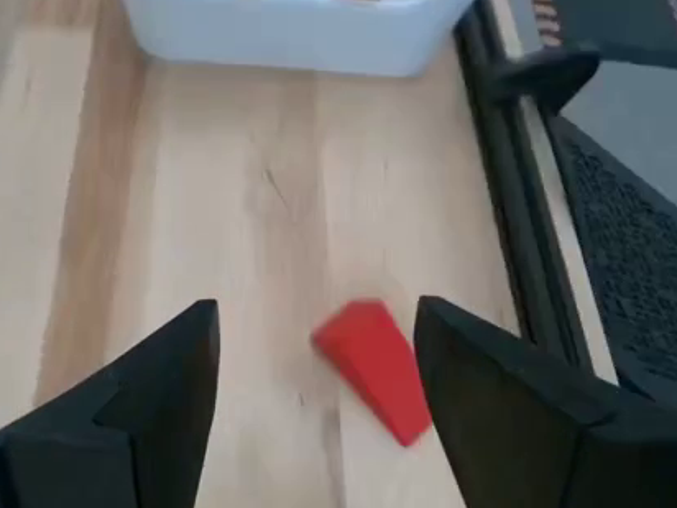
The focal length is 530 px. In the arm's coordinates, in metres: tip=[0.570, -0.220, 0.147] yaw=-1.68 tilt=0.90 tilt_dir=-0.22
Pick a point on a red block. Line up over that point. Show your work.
Red block: at (357, 337)
Where the gripper would land: (250, 436)
Gap right in the picture ≈ 0.043 m
Gap up in the picture ≈ 0.038 m
Picture right, in the arm's axes = (cos(yaw), sin(yaw)) = (cos(-1.68), sin(-1.68)) = (-0.109, -0.994)
Picture up, in the arm's axes = (-sin(yaw), cos(yaw)) = (0.994, -0.109)
Move = gap right · picture right + gap up · picture up = 0.043 · (-0.109, -0.994) + 0.038 · (0.994, -0.109) = (0.033, -0.047) m
Goal = tip + move = (0.570, -0.220) + (0.033, -0.047) = (0.603, -0.267) m
Distance to move = √(0.033² + (-0.047)²) = 0.057 m
Lined up before the move (within 0.02 m)? 0.057 ≥ 0.02, so no
